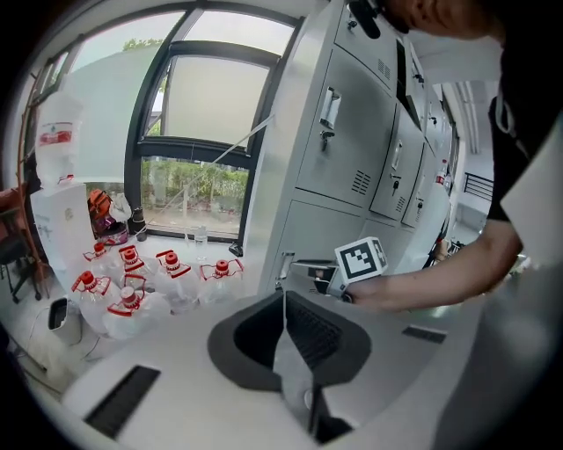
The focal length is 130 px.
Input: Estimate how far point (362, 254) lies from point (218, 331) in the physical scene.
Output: around 0.231m
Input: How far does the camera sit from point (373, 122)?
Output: around 0.287m
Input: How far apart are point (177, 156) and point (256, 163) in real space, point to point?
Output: around 0.560m
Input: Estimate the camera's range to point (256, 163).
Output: around 0.873m
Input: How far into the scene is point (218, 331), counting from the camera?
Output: around 0.052m
